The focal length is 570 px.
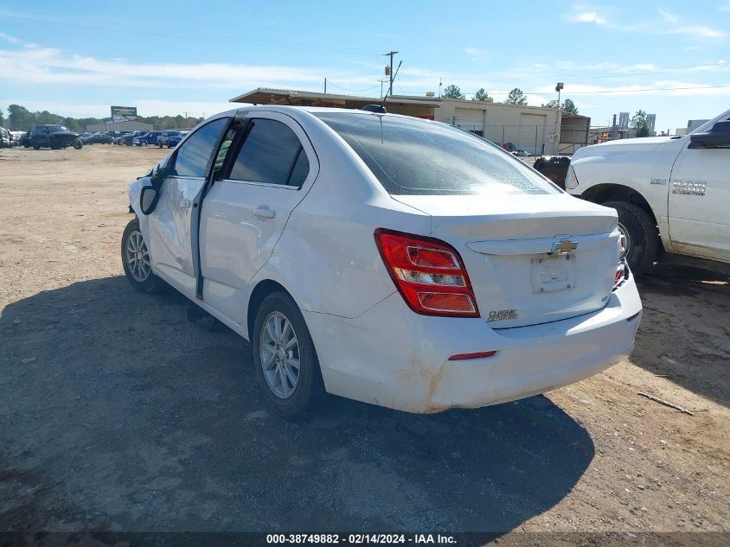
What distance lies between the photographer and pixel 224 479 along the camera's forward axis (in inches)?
110

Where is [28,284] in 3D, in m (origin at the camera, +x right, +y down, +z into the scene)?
(-3.51, 0.12, 5.99)

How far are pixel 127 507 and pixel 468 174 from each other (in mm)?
2430

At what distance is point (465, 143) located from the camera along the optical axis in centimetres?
390

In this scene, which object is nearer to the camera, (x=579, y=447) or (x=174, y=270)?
(x=579, y=447)

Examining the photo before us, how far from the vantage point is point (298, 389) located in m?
3.14

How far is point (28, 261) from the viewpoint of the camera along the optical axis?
6.96 metres

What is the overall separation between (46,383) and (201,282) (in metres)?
1.20

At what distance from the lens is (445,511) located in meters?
2.60

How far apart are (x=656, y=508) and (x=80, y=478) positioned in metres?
2.75

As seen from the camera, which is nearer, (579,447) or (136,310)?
(579,447)

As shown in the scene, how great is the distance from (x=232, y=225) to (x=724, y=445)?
10.5 ft

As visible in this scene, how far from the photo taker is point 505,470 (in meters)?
2.93

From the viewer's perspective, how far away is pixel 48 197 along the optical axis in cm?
1335

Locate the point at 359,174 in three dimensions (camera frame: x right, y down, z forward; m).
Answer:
(-0.03, -0.51, 2.95)

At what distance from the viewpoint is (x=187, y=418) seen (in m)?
3.36

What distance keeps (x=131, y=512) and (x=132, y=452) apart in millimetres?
512

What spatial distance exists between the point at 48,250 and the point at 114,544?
6261 millimetres

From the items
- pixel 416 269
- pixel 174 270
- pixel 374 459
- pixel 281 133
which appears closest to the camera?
pixel 416 269

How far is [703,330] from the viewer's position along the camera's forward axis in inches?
200

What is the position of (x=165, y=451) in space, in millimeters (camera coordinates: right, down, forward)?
(-1048, 936, 3018)

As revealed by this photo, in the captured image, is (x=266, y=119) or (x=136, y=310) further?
(x=136, y=310)

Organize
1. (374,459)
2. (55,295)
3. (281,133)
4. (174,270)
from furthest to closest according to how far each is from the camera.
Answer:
(55,295)
(174,270)
(281,133)
(374,459)
